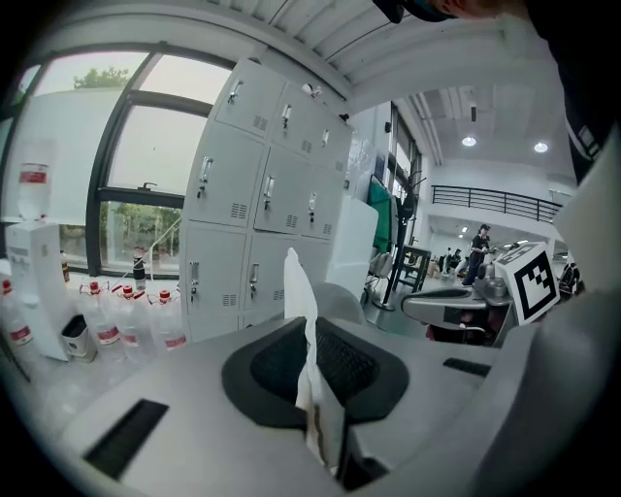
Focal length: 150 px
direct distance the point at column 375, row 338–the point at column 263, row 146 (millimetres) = 842
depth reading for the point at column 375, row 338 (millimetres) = 65
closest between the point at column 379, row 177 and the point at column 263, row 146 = point at column 263, row 146
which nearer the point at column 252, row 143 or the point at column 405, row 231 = point at column 252, row 143
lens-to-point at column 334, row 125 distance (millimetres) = 874
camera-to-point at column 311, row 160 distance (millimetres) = 835
